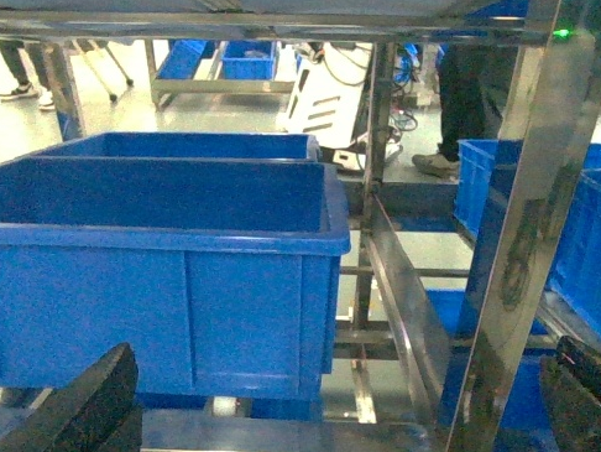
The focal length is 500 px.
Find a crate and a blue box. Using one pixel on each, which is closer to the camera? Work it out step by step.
Crate: pixel (38, 261), depth ~ 42.9 cm
Blue box: pixel (250, 146), depth ~ 101.5 cm
Compare the depths: 42.9 < 101.5
Closer: crate
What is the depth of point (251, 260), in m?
0.421
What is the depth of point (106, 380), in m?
0.085
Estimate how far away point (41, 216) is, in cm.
77.3
